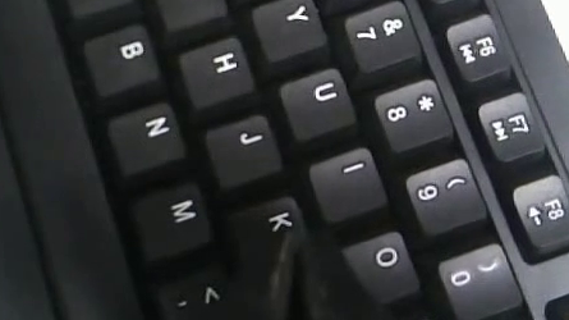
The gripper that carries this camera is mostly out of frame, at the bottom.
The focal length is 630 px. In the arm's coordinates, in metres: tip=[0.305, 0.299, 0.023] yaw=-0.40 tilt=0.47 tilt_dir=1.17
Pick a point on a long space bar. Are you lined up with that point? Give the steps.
Long space bar: at (21, 109)
Where the gripper would land: (294, 301)
Gap right in the image ~ -0.061 m
Gap up in the image ~ 0.041 m
Image right, in the arm's axes = (cos(yaw), sin(yaw)) = (cos(-0.40), sin(-0.40)) = (0.921, -0.389)
Image up, in the arm's axes = (-sin(yaw), cos(yaw)) = (0.389, 0.921)
Move = gap right * image right + gap up * image up = -0.061 * (0.921, -0.389) + 0.041 * (0.389, 0.921) = (-0.040, 0.061) m
Target = tip + move = (0.305, 0.299) + (-0.040, 0.061) = (0.265, 0.360) m
Distance to move = sqrt((-0.040)**2 + 0.061**2) = 0.073 m
Lined up (within 0.02 m)? 0.073 >= 0.02, so no
